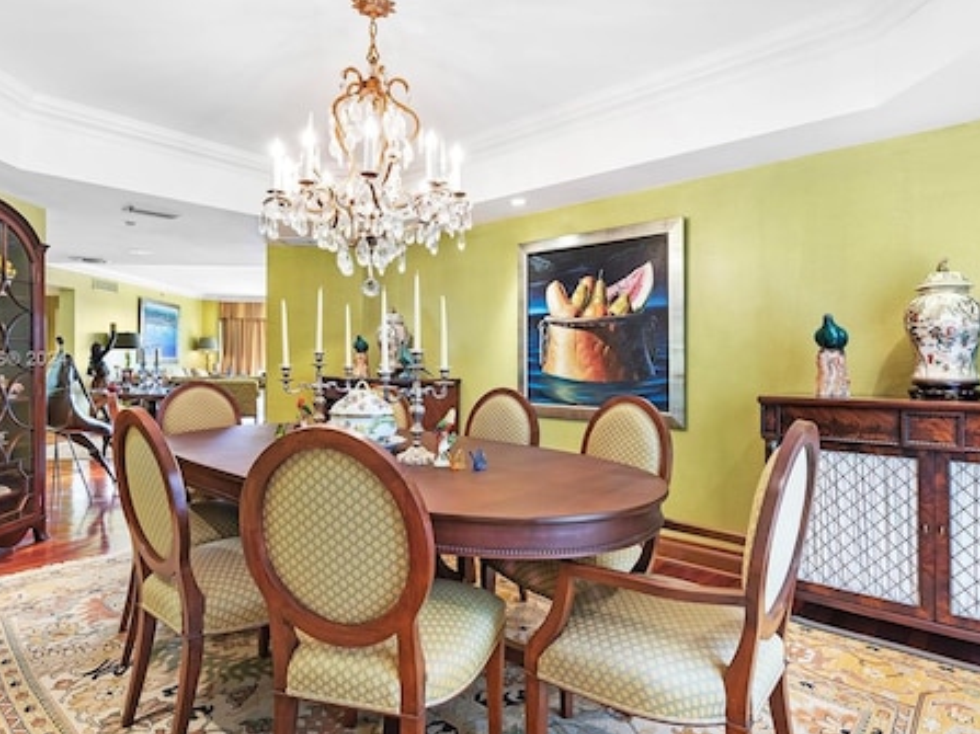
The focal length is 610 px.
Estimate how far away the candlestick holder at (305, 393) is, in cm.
241.0
